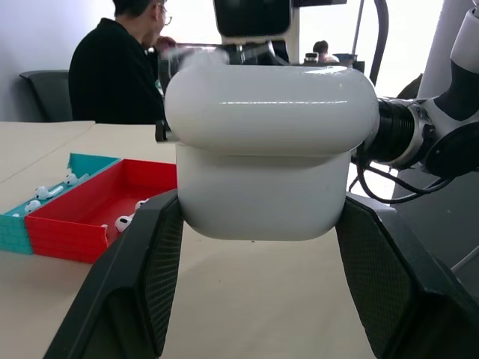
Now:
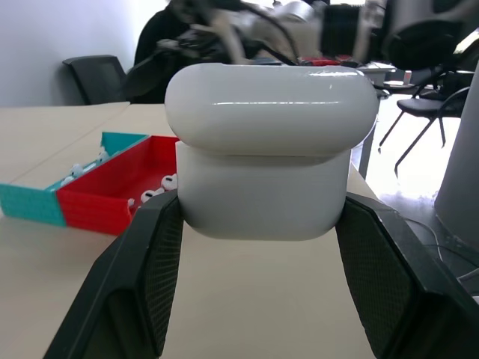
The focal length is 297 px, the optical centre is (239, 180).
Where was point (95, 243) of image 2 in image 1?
[66, 270]
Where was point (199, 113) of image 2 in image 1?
moved
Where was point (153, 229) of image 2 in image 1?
on the gripper
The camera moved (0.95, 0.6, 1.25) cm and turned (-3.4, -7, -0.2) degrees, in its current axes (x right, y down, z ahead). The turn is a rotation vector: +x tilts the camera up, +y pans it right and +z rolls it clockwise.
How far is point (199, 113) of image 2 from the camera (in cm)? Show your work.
Same point in image 1: it moved, so can't triangulate
Depth ≈ 7.0 cm
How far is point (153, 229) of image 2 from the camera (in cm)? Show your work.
Same point in image 1: it moves with the camera, so can't triangulate
Depth ≈ 7.0 cm
